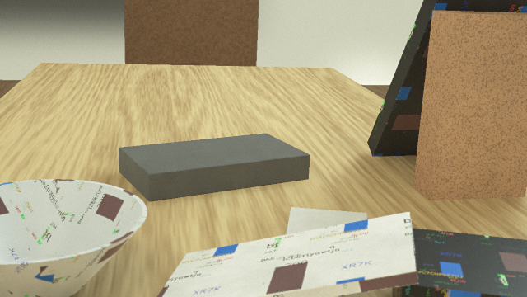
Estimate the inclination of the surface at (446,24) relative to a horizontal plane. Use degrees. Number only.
89
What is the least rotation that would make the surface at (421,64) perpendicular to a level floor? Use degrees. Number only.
32
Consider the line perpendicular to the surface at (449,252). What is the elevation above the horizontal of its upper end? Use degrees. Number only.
90
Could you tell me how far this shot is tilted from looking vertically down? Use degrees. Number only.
74
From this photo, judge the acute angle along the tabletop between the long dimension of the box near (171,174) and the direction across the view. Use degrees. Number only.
29
